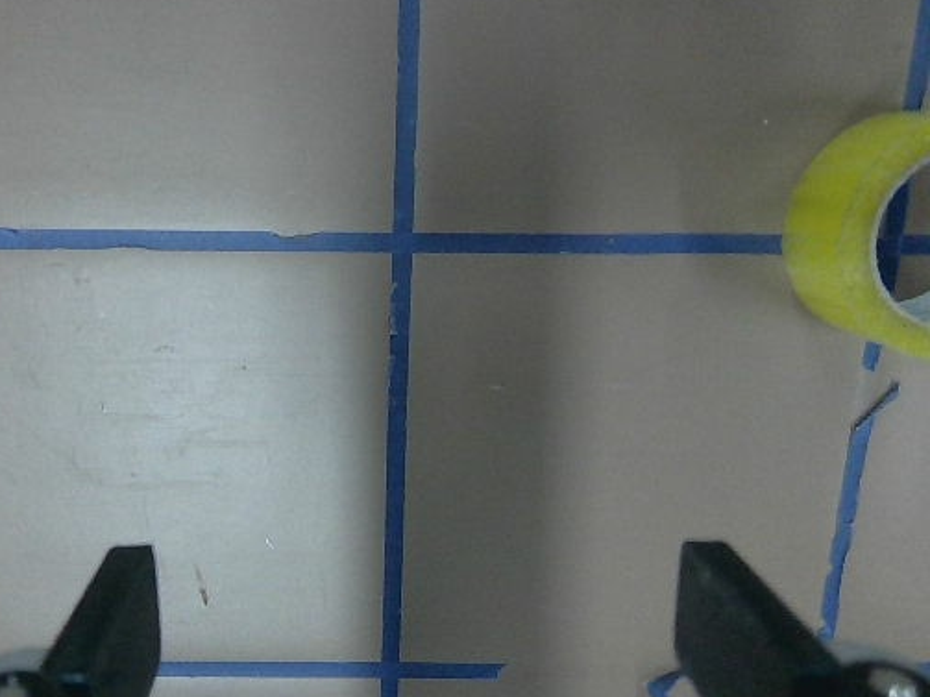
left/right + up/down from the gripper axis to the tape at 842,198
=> Move the gripper 19.6 cm right and 6.0 cm up.
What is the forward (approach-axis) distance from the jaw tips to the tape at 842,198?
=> 23.9 cm more.
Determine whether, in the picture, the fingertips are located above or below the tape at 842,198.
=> The fingertips appear below the tape at 842,198 in the picture.
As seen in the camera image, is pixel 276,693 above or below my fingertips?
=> Pixel 276,693 appears below the fingertips in the camera image.
